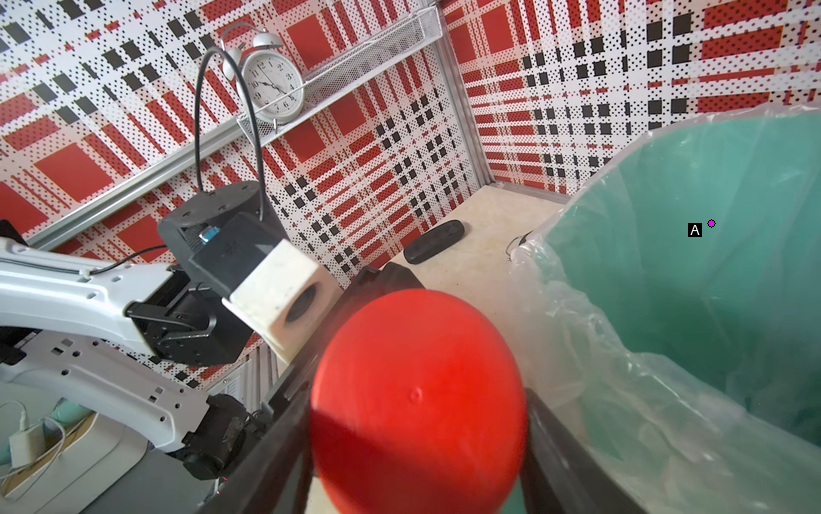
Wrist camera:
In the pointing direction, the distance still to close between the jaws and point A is 17.4 cm.
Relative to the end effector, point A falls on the right.
